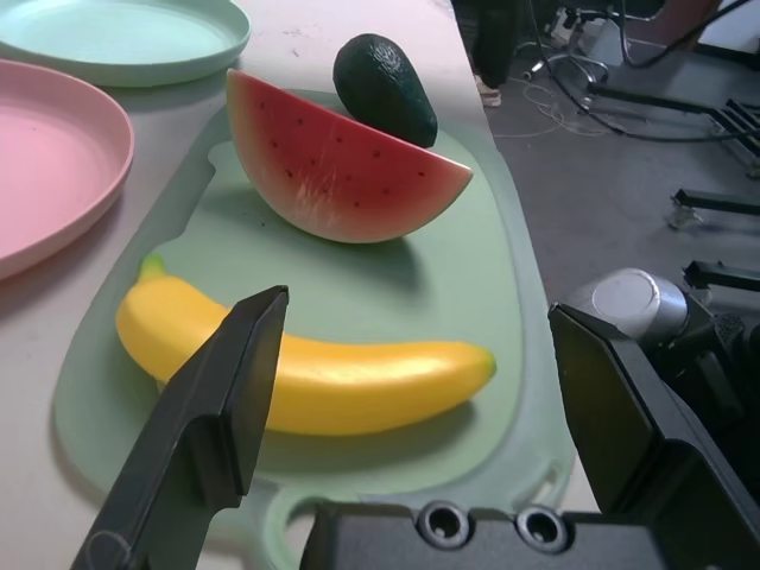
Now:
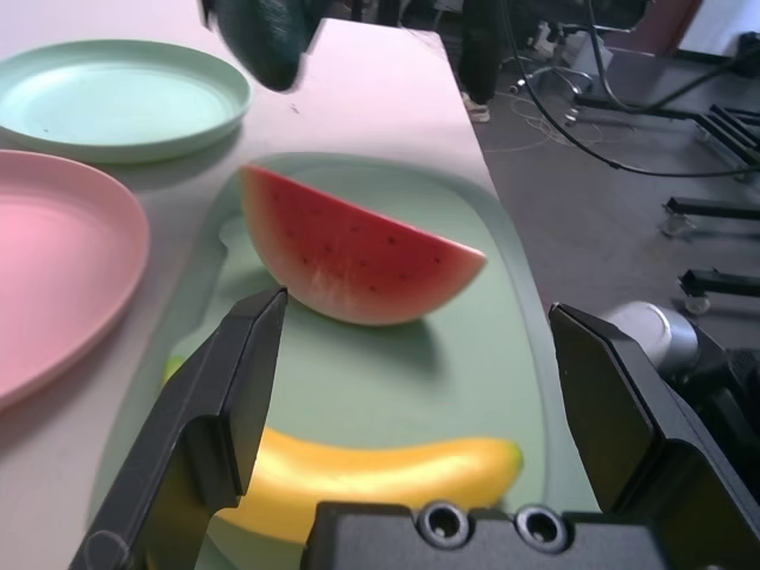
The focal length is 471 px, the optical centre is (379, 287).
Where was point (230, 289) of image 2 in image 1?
[215, 201]
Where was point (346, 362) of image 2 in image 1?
[326, 279]
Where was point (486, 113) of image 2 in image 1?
[497, 97]
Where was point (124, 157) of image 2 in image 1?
[116, 76]
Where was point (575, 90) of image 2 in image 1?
[589, 79]
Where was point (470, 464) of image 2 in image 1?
[439, 364]
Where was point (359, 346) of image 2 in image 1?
[340, 265]
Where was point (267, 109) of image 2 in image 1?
[267, 51]
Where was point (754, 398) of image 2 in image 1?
[742, 361]
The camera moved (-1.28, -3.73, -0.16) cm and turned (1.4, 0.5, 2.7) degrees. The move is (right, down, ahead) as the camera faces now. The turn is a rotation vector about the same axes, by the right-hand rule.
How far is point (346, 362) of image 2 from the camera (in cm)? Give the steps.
Match in image 1: (326, 279)
Lens distortion: small
With the camera's turn undone = (326, 279) rotated by (-1.4, -0.5, -2.7) degrees = (322, 293)
Parallax in y = 293 − 362 = -69 px
Pixels from centre = 293 − 287 = 6 px
Depth = (focal length × move down − pixels from centre × move ahead) / parallax = (471 × (-3.73) − 6 × (-0.16)) / (-69) = (-1756.83 − (-0.96)) / (-69) = -1755.87 / (-69) = 25.4 cm
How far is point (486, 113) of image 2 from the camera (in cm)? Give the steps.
Match in image 1: (497, 97)
Lens distortion: small
With the camera's turn undone = (497, 97) rotated by (-1.4, -0.5, -2.7) degrees = (483, 105)
Parallax in y = 105 − 113 = -8 px, too small to triangulate
Estimated depth ≈ 240.8 cm
